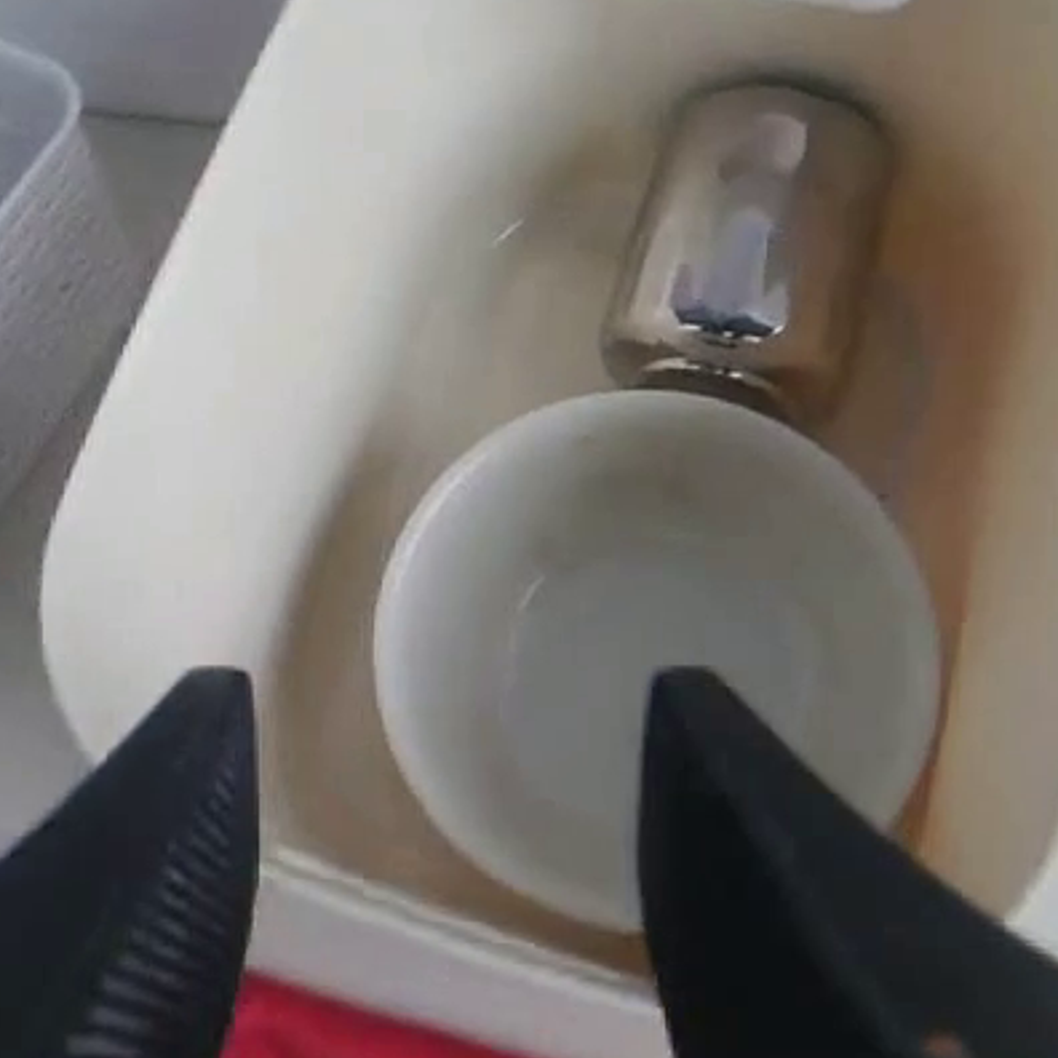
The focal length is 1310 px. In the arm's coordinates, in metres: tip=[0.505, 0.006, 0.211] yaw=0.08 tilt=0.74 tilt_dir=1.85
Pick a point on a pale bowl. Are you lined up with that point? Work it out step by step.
Pale bowl: at (605, 589)
Spot straight below the gripper: (590, 859)
Offset right in the image ~ 0.006 m
Offset up in the image ~ 0.069 m
Image right, in the arm's axes = (cos(yaw), sin(yaw)) = (cos(0.08), sin(0.08)) = (0.997, 0.080)
Image up, in the arm's axes = (-sin(yaw), cos(yaw)) = (-0.080, 0.997)
Move = offset right * image right + offset up * image up = 0.006 * (0.997, 0.080) + 0.069 * (-0.080, 0.997) = (0.000, 0.069) m
New position = tip + move = (0.505, 0.006) + (0.000, 0.069) = (0.505, 0.075) m
Distance to move = sqrt(0.000**2 + 0.069**2) = 0.069 m
Lined up (within 0.02 m)? 0.069 >= 0.02, so no
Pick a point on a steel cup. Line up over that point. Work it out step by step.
Steel cup: at (749, 239)
Spot straight below the gripper: (590, 859)
Offset right in the image ~ 0.047 m
Offset up in the image ~ 0.152 m
Image right, in the arm's axes = (cos(yaw), sin(yaw)) = (cos(0.08), sin(0.08)) = (0.997, 0.080)
Image up, in the arm's axes = (-sin(yaw), cos(yaw)) = (-0.080, 0.997)
Move = offset right * image right + offset up * image up = 0.047 * (0.997, 0.080) + 0.152 * (-0.080, 0.997) = (0.035, 0.155) m
New position = tip + move = (0.505, 0.006) + (0.035, 0.155) = (0.540, 0.161) m
Distance to move = sqrt(0.035**2 + 0.155**2) = 0.159 m
Lined up already (within 0.02 m)? 0.159 >= 0.02, so no
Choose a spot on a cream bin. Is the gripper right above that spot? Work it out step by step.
Cream bin: at (196, 372)
Spot straight below the gripper: (590, 859)
Offset right in the image ~ -0.073 m
Offset up in the image ~ 0.091 m
Image right, in the arm's axes = (cos(yaw), sin(yaw)) = (cos(0.08), sin(0.08)) = (0.997, 0.080)
Image up, in the arm's axes = (-sin(yaw), cos(yaw)) = (-0.080, 0.997)
Move = offset right * image right + offset up * image up = -0.073 * (0.997, 0.080) + 0.091 * (-0.080, 0.997) = (-0.080, 0.085) m
New position = tip + move = (0.505, 0.006) + (-0.080, 0.085) = (0.425, 0.091) m
Distance to move = sqrt((-0.080)**2 + 0.085**2) = 0.117 m
Lined up (within 0.02 m)? 0.117 >= 0.02, so no
